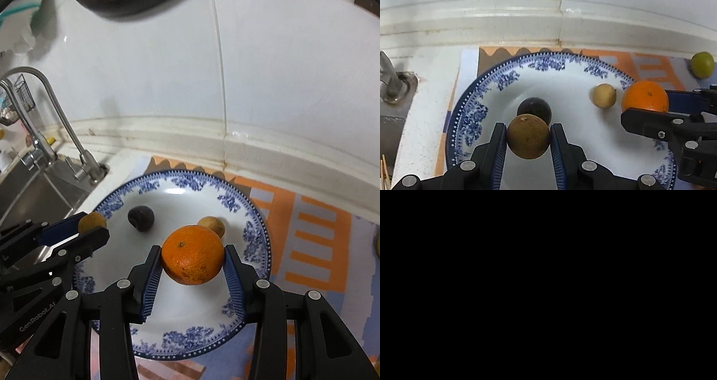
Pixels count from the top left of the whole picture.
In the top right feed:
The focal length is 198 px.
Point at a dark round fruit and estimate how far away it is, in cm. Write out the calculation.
Pixel: (537, 108)
Edge pixels: (520, 104), (551, 114)
Apparent span = sqrt((551 - 520)**2 + (114 - 104)**2) = 33 px
Actual span ~ 2.9 cm
Distance = focal length * actual span / apparent span = 198 * 2.9 / 33 = 17.4 cm
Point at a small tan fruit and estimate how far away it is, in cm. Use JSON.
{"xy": [603, 96], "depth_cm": 18.5}
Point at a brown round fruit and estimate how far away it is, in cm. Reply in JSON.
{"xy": [528, 141], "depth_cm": 11.0}
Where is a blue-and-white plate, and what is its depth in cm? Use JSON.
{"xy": [479, 114], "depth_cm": 17.4}
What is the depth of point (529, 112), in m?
0.163
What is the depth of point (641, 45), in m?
0.291
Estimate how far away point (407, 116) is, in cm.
17.7
